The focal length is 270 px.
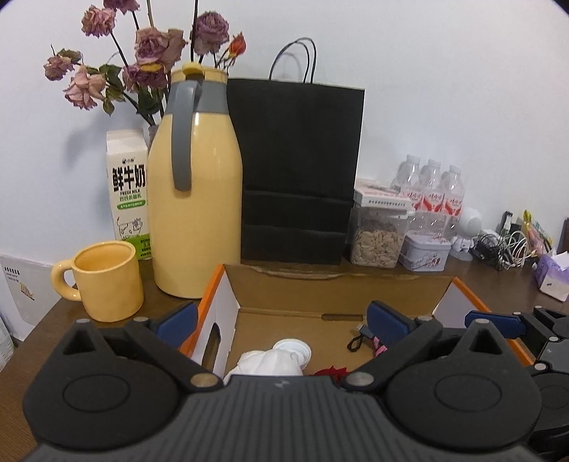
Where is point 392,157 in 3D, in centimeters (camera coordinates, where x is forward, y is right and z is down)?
(55.0, 24.8, -18.3)

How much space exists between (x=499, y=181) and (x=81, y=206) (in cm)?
117.1

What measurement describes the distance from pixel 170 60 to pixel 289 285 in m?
0.36

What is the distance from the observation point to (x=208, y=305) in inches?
9.70

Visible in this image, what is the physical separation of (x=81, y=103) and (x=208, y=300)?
1.148 ft

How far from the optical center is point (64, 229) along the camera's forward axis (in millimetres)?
577

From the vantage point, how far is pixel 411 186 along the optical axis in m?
0.54

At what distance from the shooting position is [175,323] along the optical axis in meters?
0.11

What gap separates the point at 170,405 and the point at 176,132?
0.846 ft

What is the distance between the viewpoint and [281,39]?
1.461 feet

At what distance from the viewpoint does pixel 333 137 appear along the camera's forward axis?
0.42 meters

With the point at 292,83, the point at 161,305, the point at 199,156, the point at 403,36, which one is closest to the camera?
the point at 199,156

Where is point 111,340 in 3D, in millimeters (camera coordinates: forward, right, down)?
(79, -64, 38)

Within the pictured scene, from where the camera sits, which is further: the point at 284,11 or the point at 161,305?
the point at 284,11

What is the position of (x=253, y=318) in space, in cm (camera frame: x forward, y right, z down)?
(33.1, -3.9, 10.4)

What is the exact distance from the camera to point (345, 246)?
540 millimetres

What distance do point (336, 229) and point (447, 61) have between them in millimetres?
523

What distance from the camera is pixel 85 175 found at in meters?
0.53

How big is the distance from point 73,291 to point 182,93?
1.003 ft

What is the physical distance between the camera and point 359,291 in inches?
13.12

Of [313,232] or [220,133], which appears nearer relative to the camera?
[220,133]

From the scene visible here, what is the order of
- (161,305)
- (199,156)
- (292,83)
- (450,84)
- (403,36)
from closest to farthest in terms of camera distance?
(199,156) → (161,305) → (292,83) → (403,36) → (450,84)

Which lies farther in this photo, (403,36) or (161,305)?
(403,36)
